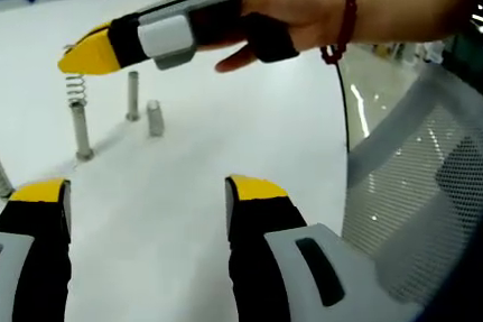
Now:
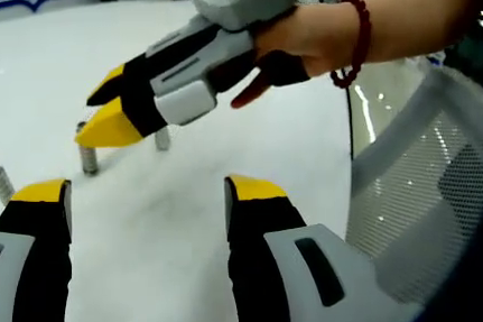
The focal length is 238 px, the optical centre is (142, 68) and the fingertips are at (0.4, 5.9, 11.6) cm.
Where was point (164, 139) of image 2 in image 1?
[158, 123]
